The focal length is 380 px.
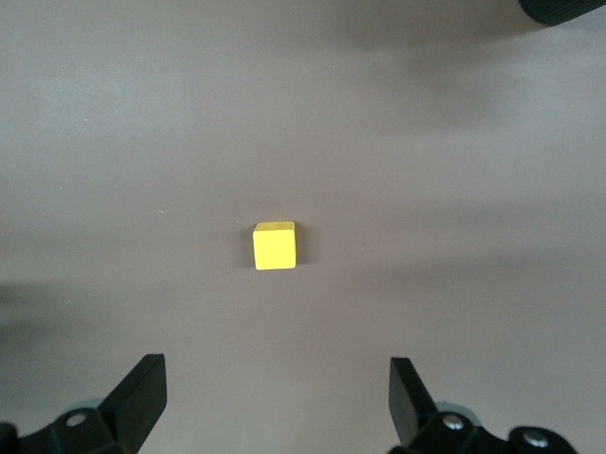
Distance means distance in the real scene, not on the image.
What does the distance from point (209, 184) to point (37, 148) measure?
0.222 m

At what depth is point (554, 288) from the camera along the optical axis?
0.530 m

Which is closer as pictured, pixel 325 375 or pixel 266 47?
pixel 266 47

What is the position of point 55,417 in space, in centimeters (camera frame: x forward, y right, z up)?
(58.3, -37.9, -29.3)

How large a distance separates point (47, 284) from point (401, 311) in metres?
0.496

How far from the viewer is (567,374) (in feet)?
1.847

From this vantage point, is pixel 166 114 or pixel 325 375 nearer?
pixel 166 114

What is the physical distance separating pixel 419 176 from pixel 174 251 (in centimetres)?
34.2

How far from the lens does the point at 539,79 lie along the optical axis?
1.528 feet

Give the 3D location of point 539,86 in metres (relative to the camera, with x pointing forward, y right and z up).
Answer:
(0.468, 0.294, 0.175)

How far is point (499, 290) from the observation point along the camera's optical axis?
0.531 meters

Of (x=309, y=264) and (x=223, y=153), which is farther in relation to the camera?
(x=309, y=264)

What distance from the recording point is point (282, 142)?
484mm

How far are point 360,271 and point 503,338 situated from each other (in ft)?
0.776

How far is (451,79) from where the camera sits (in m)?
0.466

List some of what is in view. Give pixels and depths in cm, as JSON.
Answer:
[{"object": "yellow block", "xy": [273, 245], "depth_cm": 46.4}]

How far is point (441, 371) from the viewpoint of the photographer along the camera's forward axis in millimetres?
562

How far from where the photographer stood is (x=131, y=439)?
0.404 feet
